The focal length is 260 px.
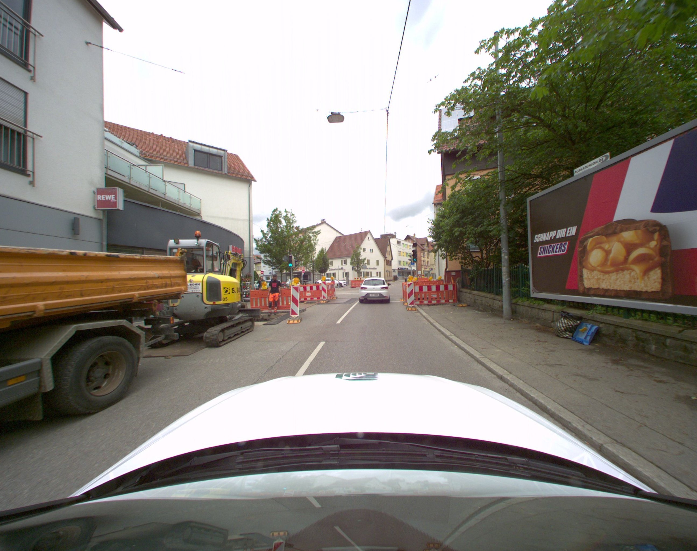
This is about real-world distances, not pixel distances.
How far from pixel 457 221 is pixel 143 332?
8.51m

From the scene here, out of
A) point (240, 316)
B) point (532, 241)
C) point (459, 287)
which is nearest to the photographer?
point (532, 241)

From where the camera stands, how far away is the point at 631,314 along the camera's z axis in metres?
4.89

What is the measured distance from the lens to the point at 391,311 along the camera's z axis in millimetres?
11570

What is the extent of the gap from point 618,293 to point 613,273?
38 cm

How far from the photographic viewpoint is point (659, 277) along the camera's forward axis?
4218mm

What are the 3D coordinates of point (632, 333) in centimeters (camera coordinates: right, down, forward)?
(497, 105, 465)

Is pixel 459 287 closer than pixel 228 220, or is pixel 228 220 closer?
pixel 459 287

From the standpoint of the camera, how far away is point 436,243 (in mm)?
12906

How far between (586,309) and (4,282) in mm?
9062

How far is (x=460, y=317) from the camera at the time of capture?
29.1ft

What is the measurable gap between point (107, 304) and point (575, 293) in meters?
8.47

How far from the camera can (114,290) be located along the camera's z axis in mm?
3312

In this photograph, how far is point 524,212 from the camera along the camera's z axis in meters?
7.75

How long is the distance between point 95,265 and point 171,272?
1261 mm

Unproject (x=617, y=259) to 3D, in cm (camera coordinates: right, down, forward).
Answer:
(495, -27, 489)

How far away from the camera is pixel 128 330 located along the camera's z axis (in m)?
3.79

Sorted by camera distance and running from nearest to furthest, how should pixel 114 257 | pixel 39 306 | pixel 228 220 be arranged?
1. pixel 39 306
2. pixel 114 257
3. pixel 228 220

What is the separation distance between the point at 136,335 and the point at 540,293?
29.0 feet

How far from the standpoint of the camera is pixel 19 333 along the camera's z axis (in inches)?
113

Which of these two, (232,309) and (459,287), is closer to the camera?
(232,309)

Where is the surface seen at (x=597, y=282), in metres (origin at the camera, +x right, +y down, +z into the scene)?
(4.99, 0.17, 5.34)

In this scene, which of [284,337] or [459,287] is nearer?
[284,337]
